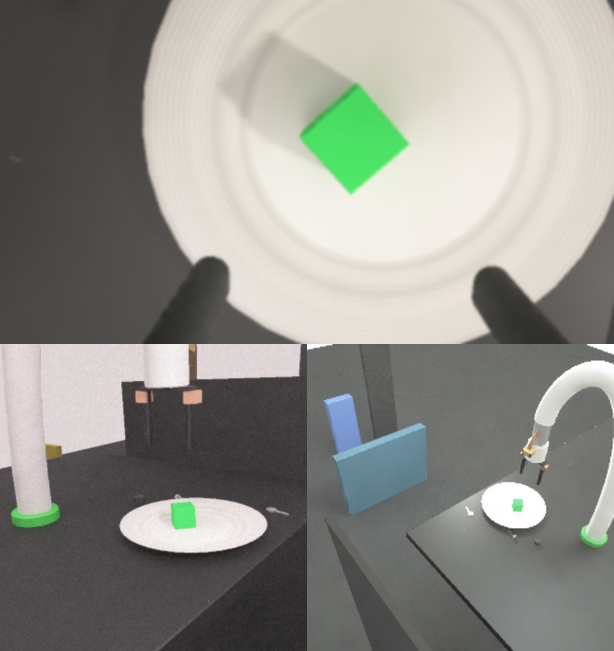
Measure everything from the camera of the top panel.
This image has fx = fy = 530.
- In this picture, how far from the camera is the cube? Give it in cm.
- 24.7 centimeters
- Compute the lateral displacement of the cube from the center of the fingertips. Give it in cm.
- right by 0.6 centimeters
